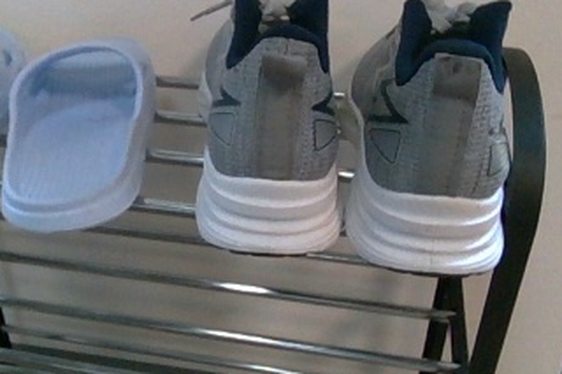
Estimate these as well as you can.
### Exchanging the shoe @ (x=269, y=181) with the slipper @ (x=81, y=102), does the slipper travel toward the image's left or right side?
right

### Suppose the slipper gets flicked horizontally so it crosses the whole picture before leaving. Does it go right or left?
right

